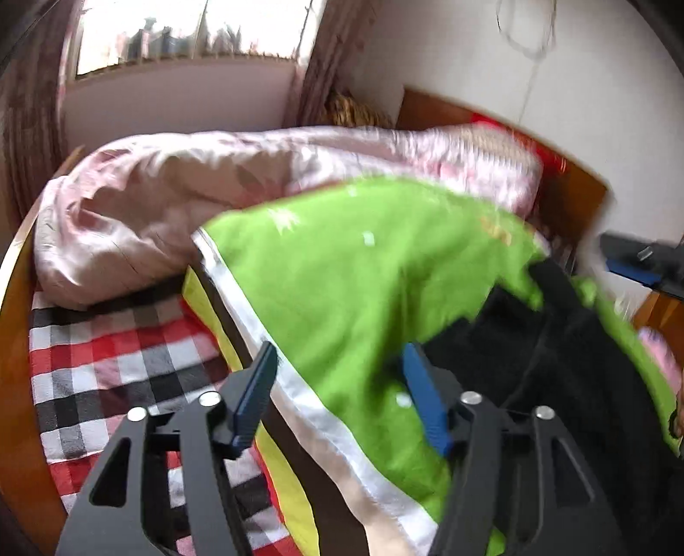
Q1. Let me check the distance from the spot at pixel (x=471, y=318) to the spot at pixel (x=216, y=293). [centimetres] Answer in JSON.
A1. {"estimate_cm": 26.8}

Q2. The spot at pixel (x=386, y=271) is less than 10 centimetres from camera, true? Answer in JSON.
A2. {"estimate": false}

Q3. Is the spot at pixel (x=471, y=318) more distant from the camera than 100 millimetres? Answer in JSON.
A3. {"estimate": true}

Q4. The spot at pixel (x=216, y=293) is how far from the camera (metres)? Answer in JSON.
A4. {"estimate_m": 0.285}

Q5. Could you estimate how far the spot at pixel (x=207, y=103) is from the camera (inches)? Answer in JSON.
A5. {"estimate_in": 50.8}

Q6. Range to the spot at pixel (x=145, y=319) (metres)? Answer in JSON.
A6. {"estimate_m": 0.323}

